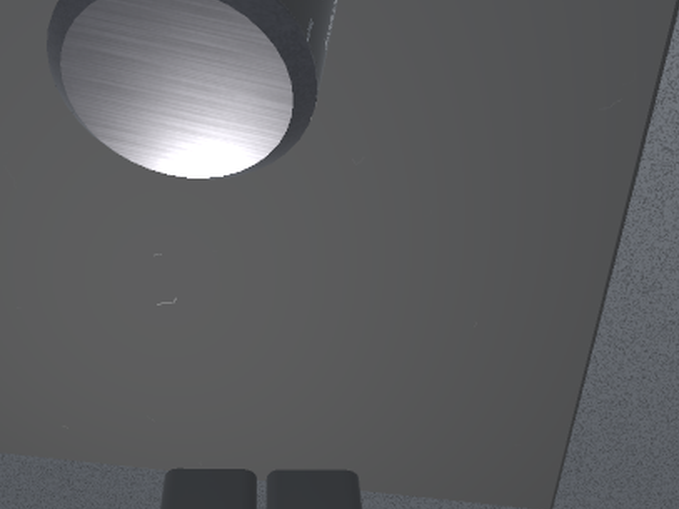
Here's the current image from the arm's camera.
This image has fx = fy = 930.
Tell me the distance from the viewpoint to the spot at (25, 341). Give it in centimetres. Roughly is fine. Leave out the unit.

48

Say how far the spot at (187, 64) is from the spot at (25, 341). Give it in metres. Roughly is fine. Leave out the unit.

0.35

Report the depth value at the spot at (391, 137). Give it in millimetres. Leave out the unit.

350

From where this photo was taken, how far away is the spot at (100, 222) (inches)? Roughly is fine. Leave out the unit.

16

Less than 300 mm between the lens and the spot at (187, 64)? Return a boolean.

True

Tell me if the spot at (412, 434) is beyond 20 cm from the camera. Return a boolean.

True

